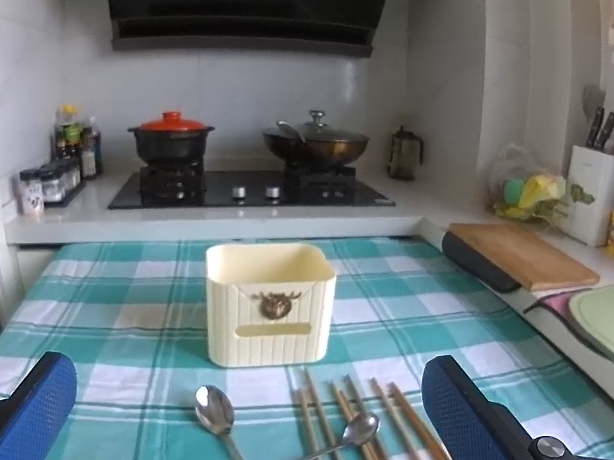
quick depth q: does the red-lidded pot at [174, 137] need to go farther from the cam or closer to the cam to get to the cream utensil box at [270, 297]?
closer
I need to know whether the cream utensil box at [270, 297] is too wide for fingers that open to 80 millimeters. Is it? Reply YES or NO.
YES.
If the camera stays put, does the red-lidded pot at [174, 137] need to go right or left to end up horizontally centred?
right
